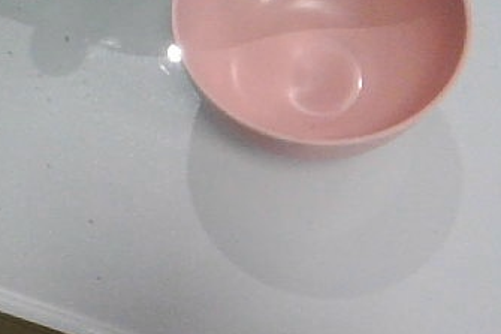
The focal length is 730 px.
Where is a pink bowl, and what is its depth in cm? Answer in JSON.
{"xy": [320, 15], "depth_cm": 38.1}
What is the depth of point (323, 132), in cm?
36.7
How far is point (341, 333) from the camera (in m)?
0.338
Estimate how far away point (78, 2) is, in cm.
40.5
